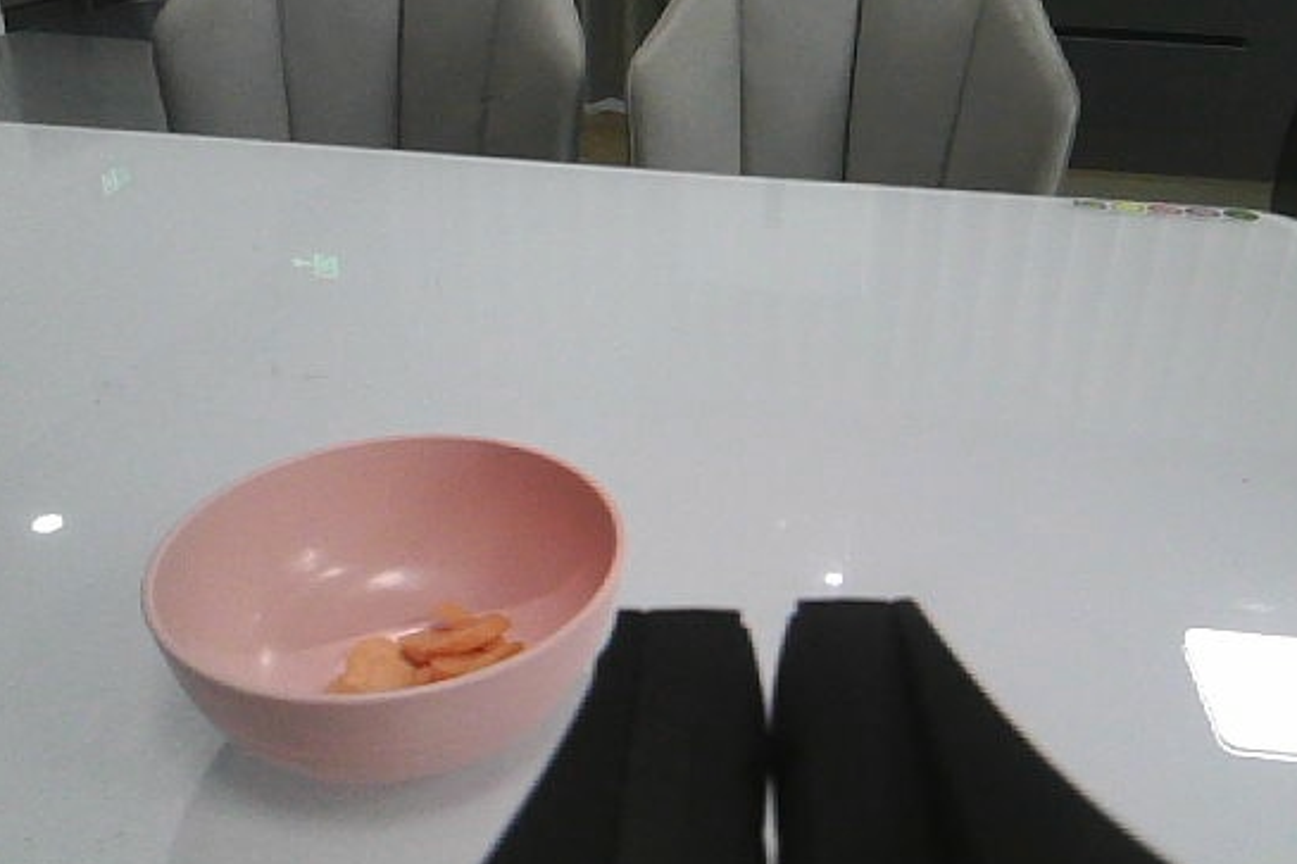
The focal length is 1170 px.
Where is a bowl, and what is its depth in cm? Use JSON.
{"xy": [343, 543], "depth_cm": 37.2}
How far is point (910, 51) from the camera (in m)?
1.287
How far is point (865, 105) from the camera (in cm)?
131.8
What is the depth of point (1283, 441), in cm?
55.9
